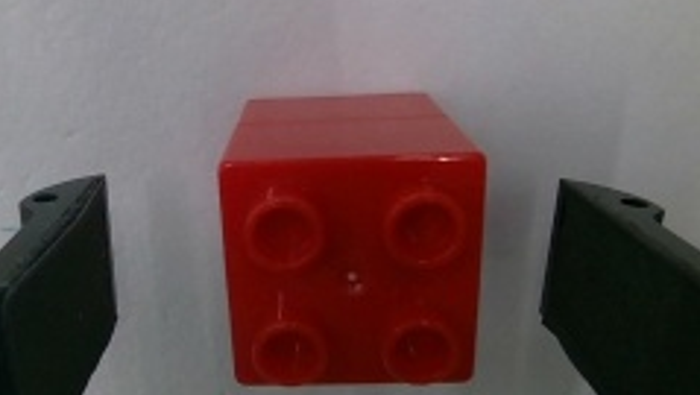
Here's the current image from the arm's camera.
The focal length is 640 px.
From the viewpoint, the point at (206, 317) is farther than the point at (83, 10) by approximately 20mm.
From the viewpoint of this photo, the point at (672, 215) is 123mm away.
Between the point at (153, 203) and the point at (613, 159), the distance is 82mm.
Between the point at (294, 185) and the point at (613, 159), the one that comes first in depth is the point at (294, 185).
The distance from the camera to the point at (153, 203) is 112mm.
